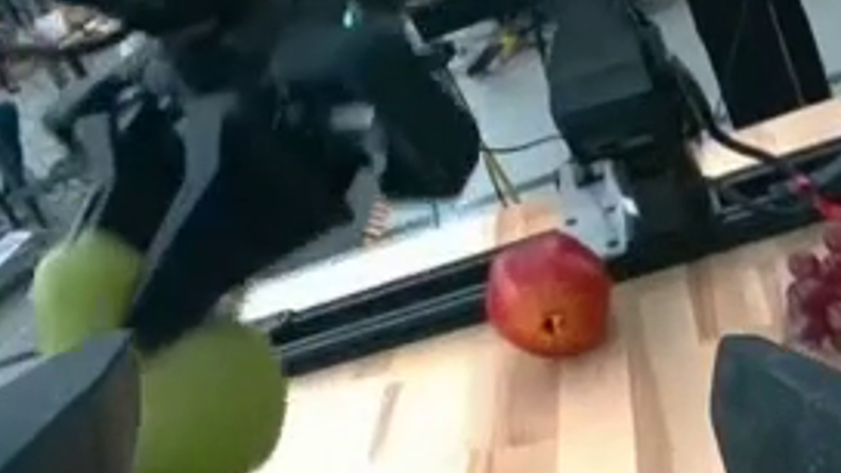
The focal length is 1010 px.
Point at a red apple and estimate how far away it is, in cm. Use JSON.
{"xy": [548, 273], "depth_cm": 61.8}
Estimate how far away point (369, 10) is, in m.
0.35
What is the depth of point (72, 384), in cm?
9.0
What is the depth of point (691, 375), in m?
0.57
